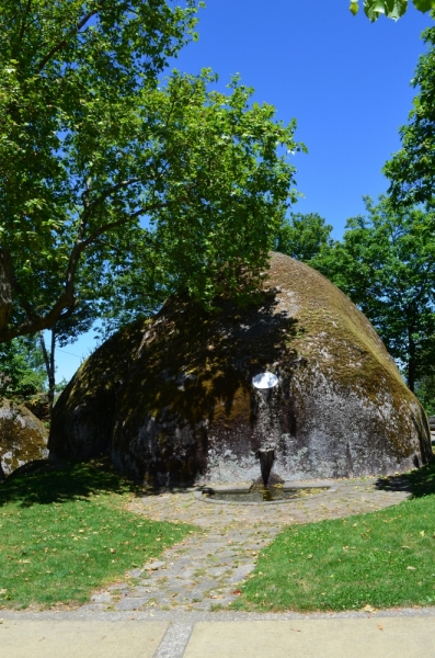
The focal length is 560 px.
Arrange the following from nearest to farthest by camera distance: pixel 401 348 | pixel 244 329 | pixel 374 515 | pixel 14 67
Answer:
pixel 374 515
pixel 14 67
pixel 244 329
pixel 401 348

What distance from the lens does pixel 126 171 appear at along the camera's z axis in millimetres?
15750

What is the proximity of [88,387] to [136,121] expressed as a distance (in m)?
10.2

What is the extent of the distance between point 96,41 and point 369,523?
541 inches

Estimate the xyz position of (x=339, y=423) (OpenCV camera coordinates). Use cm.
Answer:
(325, 253, 1501)

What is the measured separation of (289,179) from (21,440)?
1695 cm

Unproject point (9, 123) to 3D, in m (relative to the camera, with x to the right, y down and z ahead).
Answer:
(-4.33, -4.27, 11.68)

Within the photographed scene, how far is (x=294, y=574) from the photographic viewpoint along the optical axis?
6.78 m

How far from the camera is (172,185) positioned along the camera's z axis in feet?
51.4

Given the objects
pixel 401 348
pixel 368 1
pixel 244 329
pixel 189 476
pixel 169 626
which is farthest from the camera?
pixel 401 348

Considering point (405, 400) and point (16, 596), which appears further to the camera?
point (405, 400)

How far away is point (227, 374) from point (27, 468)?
8227 mm

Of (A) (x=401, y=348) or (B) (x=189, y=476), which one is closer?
(B) (x=189, y=476)

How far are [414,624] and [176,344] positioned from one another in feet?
46.1

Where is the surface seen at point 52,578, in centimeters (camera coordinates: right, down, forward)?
(-214, 322, 725)

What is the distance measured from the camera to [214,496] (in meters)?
13.9

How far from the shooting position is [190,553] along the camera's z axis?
9031 mm

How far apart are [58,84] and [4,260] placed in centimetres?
477

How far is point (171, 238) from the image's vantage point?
17.5 meters

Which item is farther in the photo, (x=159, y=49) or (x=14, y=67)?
(x=159, y=49)

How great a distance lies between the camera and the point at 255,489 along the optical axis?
47.0ft

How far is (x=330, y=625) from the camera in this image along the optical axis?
5301 millimetres

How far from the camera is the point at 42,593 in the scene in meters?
6.66
